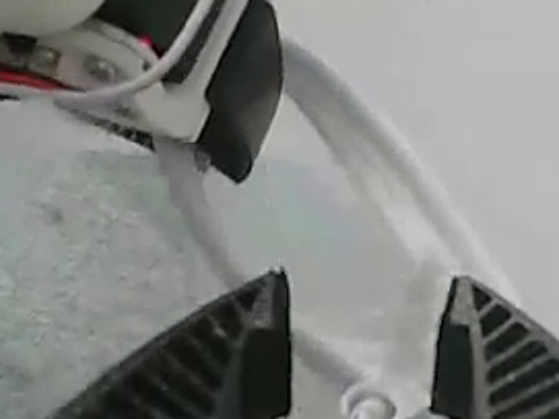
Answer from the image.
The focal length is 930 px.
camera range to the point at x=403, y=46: 625 millimeters
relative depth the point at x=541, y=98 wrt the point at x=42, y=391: 142 millimeters
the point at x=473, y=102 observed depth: 577 millimeters
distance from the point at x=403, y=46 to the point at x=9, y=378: 346 millimeters
